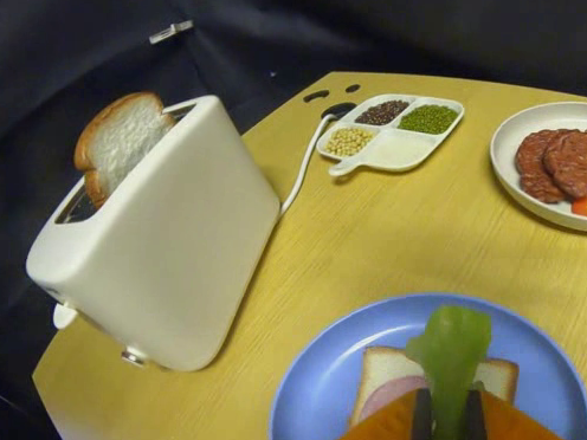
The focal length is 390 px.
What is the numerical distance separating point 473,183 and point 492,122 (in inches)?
5.39

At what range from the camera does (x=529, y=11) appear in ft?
1.288

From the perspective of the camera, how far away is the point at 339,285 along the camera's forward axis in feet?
1.066

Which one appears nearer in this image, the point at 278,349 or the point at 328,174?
the point at 278,349

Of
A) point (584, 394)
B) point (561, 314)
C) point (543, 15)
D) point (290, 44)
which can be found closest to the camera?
point (584, 394)

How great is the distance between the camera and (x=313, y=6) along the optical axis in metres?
0.653

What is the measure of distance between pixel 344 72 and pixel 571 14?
0.443 meters

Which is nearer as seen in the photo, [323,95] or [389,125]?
[389,125]

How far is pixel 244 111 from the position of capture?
0.955 meters

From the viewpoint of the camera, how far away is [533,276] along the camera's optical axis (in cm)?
25.2

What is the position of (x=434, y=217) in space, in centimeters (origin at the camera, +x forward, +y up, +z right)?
(34.1, 0.4, 12.9)

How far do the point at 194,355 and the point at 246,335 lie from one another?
0.053m

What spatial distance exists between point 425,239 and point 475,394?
220 millimetres

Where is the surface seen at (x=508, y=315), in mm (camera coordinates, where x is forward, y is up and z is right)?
(209, -70, 132)

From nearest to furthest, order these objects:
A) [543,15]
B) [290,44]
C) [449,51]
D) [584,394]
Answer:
1. [584,394]
2. [543,15]
3. [449,51]
4. [290,44]

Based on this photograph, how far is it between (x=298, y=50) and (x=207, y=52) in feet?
0.799

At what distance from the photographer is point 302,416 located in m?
0.233

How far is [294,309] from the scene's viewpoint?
1.073 feet

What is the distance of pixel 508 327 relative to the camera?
210mm

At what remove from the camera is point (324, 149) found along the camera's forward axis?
0.470m

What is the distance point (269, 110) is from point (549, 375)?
2.986 feet

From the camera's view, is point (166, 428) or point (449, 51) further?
point (449, 51)

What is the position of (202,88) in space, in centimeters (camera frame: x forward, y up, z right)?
(89.9, 36.0, -25.1)
